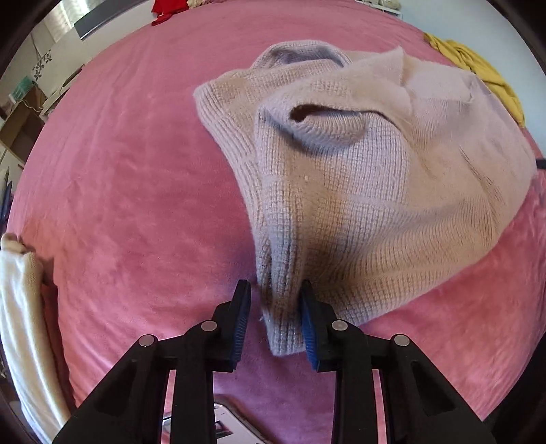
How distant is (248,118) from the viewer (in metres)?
0.149

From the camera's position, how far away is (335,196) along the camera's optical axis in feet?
0.435

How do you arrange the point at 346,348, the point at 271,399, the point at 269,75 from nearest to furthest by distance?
the point at 346,348
the point at 271,399
the point at 269,75

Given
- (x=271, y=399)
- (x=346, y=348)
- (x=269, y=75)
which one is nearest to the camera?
(x=346, y=348)

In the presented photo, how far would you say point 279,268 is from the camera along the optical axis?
0.377ft

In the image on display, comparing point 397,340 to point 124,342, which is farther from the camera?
point 124,342

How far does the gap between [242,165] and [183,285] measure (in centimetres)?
9.5

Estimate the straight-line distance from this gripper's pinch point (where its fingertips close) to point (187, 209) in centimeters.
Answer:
8.9

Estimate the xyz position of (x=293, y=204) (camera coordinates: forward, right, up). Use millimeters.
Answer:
(116, 10, 16)

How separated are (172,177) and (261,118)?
91 mm

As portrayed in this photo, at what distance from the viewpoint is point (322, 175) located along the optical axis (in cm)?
13.7

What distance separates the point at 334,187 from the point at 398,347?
10.5cm

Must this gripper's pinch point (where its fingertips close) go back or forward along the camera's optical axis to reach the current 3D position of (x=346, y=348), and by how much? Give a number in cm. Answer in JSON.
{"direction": "back", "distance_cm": 6.7}

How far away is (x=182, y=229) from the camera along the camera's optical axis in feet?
0.488

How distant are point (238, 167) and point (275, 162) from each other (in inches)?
1.23

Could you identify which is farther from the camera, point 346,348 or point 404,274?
point 404,274

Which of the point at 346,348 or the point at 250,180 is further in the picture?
the point at 250,180

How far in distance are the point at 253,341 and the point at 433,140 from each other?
252mm

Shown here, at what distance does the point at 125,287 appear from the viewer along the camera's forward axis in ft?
0.451

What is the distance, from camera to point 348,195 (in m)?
0.133

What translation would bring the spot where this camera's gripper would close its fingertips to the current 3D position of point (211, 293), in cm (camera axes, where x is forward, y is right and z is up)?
(0.4, -4.3, -0.6)

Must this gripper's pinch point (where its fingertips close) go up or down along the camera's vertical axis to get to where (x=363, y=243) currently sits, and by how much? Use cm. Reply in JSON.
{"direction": "up", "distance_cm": 2.9}

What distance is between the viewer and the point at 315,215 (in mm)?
124

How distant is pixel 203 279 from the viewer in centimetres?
13.7

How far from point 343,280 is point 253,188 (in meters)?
0.084

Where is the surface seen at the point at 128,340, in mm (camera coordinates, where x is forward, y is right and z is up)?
(126, -122, -89)

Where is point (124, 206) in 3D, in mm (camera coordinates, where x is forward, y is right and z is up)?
(158, -140, 25)
